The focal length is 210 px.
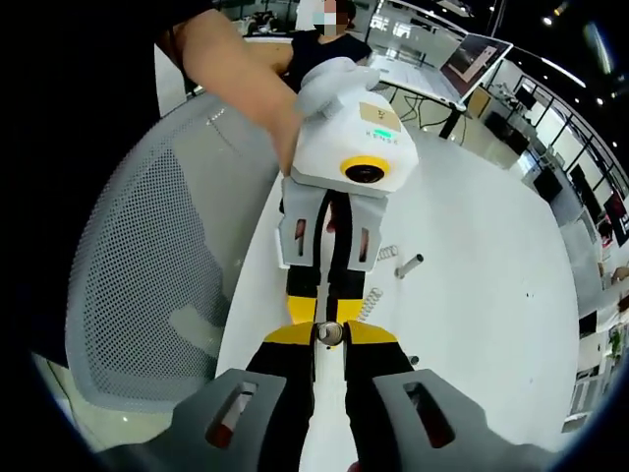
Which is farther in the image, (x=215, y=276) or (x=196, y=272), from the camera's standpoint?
(x=215, y=276)

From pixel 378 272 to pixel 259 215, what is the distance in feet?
0.651

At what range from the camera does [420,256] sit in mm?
232

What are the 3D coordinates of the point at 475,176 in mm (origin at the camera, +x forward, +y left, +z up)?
(457, -427, 158)

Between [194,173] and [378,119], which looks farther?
[194,173]

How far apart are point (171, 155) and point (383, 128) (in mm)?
215

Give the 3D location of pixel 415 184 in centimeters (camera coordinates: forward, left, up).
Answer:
(38.1, -18.4, 9.7)

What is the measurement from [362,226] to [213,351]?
23.3cm

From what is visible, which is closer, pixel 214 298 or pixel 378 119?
pixel 378 119

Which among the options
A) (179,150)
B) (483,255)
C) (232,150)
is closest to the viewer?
(179,150)

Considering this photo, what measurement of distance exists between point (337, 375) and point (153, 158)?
0.309m

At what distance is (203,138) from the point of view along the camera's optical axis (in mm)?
208

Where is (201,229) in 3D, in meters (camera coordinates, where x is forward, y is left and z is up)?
(0.220, 0.145, 0.004)

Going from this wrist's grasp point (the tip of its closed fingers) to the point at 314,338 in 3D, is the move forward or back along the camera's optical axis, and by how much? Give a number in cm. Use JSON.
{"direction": "back", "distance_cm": 3.3}

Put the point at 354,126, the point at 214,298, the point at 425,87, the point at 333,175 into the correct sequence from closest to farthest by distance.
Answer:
the point at 354,126
the point at 333,175
the point at 214,298
the point at 425,87

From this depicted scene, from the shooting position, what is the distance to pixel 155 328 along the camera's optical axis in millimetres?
140

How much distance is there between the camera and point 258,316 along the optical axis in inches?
8.79

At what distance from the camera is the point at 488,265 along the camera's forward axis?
31.0 cm

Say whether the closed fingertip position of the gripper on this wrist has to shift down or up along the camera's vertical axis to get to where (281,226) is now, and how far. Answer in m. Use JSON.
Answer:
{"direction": "up", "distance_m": 0.066}

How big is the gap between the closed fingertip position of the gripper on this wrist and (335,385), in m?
0.133

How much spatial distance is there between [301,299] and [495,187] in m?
0.652

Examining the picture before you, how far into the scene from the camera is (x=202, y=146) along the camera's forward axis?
20.9 cm

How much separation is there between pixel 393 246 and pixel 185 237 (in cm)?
27.7

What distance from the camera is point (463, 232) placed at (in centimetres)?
33.9

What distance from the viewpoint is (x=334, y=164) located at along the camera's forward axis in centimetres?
9.6

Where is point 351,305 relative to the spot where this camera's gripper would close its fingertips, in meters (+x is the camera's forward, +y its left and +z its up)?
(0.024, -0.017, 0.007)

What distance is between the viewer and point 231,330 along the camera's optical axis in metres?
0.208
